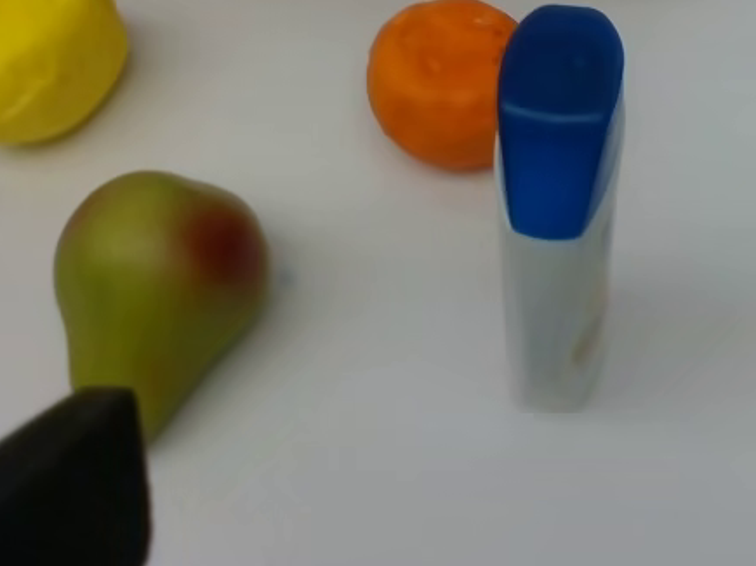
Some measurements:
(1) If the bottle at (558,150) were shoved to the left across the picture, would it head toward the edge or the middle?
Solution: The middle
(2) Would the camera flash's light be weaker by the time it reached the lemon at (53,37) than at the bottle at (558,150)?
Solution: Yes
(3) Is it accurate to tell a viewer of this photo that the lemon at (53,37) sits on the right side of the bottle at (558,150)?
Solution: No
